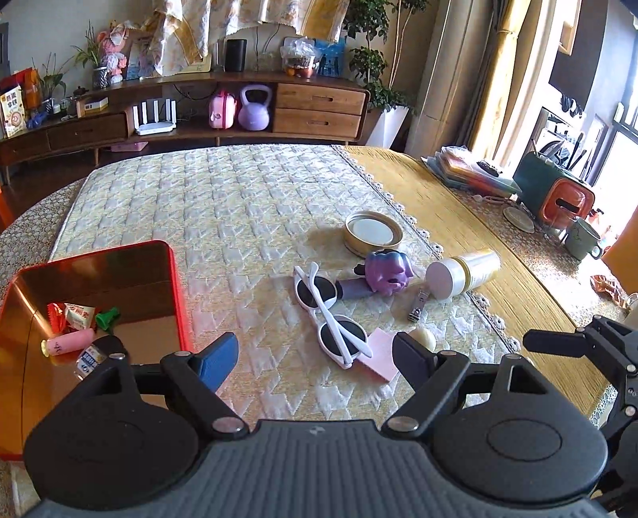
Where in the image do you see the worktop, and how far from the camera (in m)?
(239, 191), 0.432 m

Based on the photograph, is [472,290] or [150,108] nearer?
[472,290]

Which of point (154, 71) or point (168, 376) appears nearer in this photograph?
point (168, 376)

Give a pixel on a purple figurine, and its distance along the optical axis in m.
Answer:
(387, 271), 0.292 m

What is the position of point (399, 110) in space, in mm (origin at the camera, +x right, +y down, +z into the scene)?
(513, -946, 1603)

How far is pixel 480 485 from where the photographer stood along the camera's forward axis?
3.7cm

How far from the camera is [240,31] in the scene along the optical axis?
1.305m

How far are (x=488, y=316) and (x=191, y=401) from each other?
13.73 inches

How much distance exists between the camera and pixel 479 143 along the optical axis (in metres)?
1.456

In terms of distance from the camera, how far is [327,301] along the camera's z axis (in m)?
0.288

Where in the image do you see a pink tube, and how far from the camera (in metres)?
[70,343], 0.187 metres

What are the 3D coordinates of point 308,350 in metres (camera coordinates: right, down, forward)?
(-0.007, 0.074, 0.257)

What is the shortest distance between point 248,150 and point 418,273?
397 millimetres

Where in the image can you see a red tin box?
(178, 287)

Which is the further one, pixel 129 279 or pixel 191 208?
pixel 191 208

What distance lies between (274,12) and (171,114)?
0.833 m

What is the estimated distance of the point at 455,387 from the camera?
7.5 centimetres

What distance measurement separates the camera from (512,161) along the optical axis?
5.067 ft

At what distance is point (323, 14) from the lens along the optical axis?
126.0cm

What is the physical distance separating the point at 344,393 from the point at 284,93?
1.550 m

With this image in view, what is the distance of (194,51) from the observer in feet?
4.105
